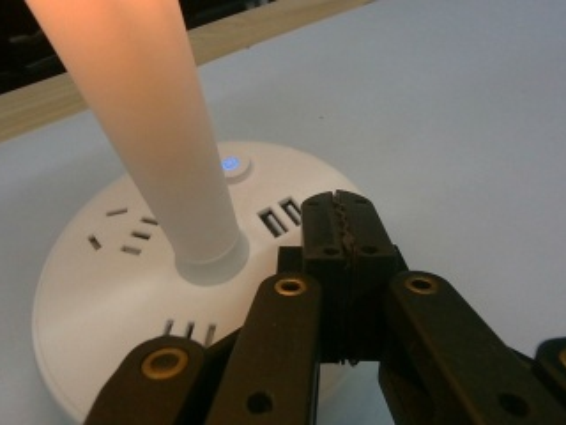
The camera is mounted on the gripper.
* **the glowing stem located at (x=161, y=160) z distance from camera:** 8 centimeters
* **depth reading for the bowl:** Bowl not visible
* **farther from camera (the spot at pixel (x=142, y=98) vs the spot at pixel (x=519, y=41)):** The spot at pixel (x=519, y=41)
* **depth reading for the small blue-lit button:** 15 centimeters
